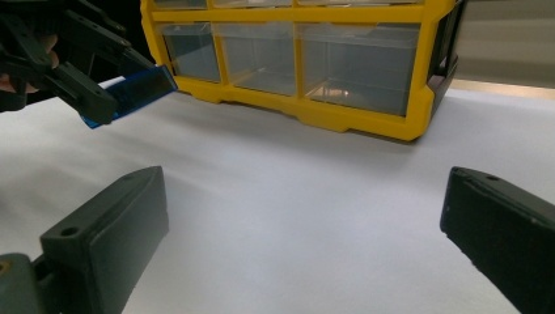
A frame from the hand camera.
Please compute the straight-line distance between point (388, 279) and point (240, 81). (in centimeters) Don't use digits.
Twenty-nine centimetres
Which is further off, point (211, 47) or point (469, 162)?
Point (211, 47)
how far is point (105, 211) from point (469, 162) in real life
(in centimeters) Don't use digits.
Twenty-six centimetres
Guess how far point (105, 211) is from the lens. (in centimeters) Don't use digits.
Six centimetres
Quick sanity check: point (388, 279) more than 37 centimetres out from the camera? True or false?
False
